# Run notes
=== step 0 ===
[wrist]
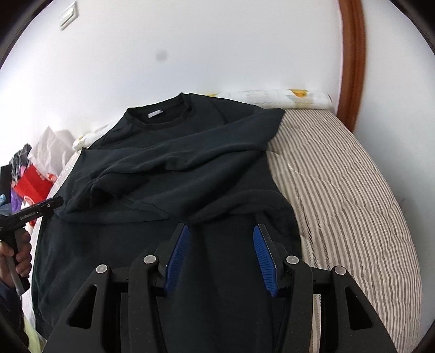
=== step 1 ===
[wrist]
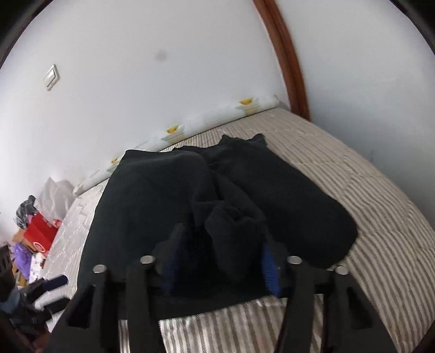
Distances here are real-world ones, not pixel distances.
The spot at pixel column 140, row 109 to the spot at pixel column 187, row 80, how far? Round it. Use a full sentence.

The real-world distance between the spot at pixel column 140, row 109 and the spot at pixel column 187, row 80 is approximately 17cm.

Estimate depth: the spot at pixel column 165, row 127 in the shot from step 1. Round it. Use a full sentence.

From the lens, the spot at pixel column 165, row 127 in the shot from step 1 is about 50cm away.

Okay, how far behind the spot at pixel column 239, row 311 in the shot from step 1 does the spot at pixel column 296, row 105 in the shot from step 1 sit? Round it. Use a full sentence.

The difference in camera distance, the spot at pixel column 296, row 105 in the shot from step 1 minus the spot at pixel column 239, row 311 in the shot from step 1, is 36cm.

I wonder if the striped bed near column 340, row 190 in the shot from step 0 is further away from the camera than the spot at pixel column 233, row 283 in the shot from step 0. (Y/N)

Y

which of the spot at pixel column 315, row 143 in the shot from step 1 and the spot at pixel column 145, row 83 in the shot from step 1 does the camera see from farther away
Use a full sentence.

Comparing how far the spot at pixel column 315, row 143 in the shot from step 1 and the spot at pixel column 145, row 83 in the shot from step 1 are from the camera, the farther is the spot at pixel column 145, row 83 in the shot from step 1.

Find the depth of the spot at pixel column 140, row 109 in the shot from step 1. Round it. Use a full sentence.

The photo places the spot at pixel column 140, row 109 in the shot from step 1 at a depth of 45cm.

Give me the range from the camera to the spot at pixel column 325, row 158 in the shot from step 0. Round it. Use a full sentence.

From the lens, the spot at pixel column 325, row 158 in the shot from step 0 is about 26cm away.

